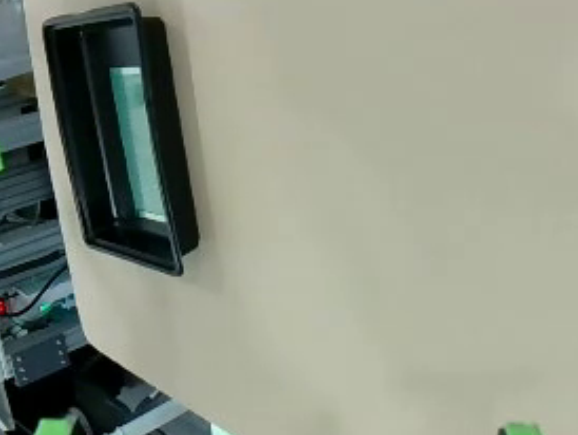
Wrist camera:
Work out how far the spot at (545, 55) is from the camera's viewpoint. Tell me briefly. Answer: In this image, the depth of the spot at (545, 55) is roughly 306 mm.
Next, the distance between the spot at (28, 284) and the spot at (169, 34). Tell me briefly. Answer: The distance from the spot at (28, 284) to the spot at (169, 34) is 1526 mm.
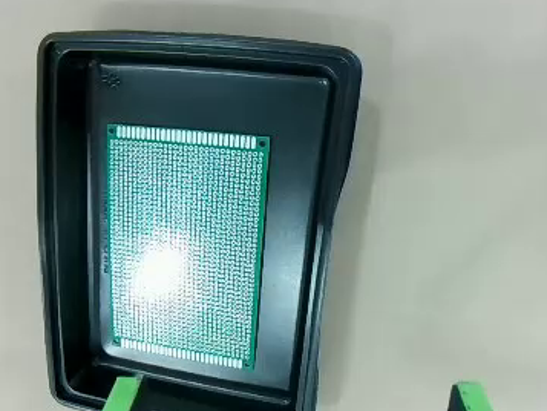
Work out how far the spot at (512, 175) is from the camera's viewpoint. Tell me briefly. Answer: In this image, the depth of the spot at (512, 175) is roughly 228 mm.
Next, the distance between the spot at (256, 19) and the spot at (512, 175). Tell me briefly. Answer: The distance from the spot at (256, 19) to the spot at (512, 175) is 133 mm.
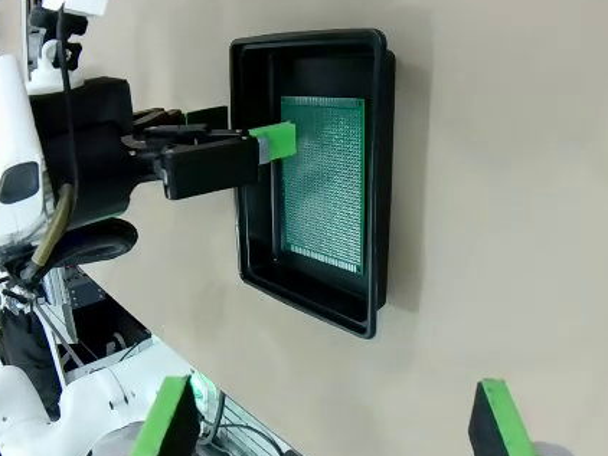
Work out how far the green BCB near (323, 183) is from the camera's viewpoint. Tell me briefly. Answer: In this image, the depth of the green BCB near (323, 183) is roughly 363 mm.
Next, the distance between the spot at (424, 236) and the green BCB near (323, 183). Tell me briefly. Answer: The distance from the spot at (424, 236) to the green BCB near (323, 183) is 88 mm.
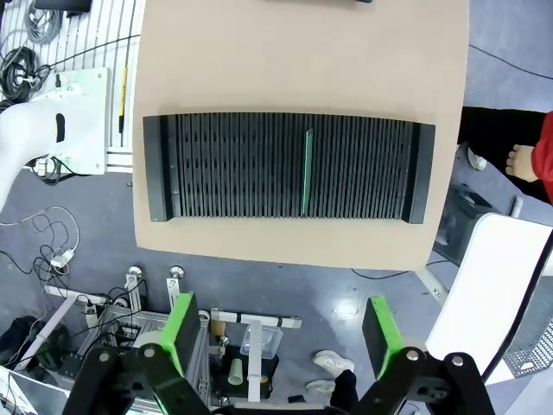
Work out how far the spot at (403, 245) is from the camera's viewpoint. Tell me briefly. Answer: In this image, the depth of the spot at (403, 245) is roughly 589 mm.
Next, the distance between the spot at (58, 395) and the black ribbed rack near (225, 166). Tell me briefly. Answer: The distance from the spot at (58, 395) to the black ribbed rack near (225, 166) is 1168 mm.
